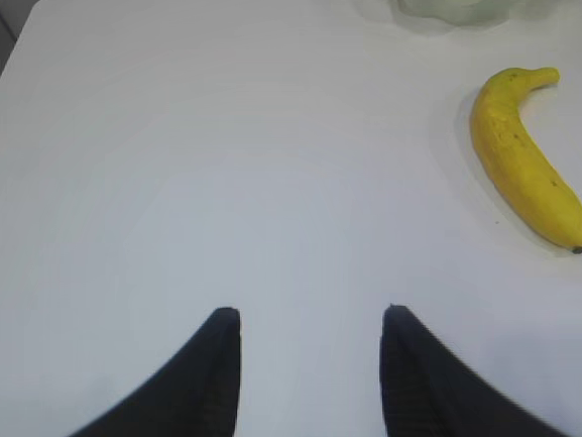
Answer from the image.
Is pixel (143,433) located more distant from the camera compared to pixel (274,13)?
Nope
Is pixel (266,276) located more distant from the camera compared to pixel (425,76)?
Nope
Is pixel (25,174) located more distant from the camera compared to pixel (207,405)?
Yep
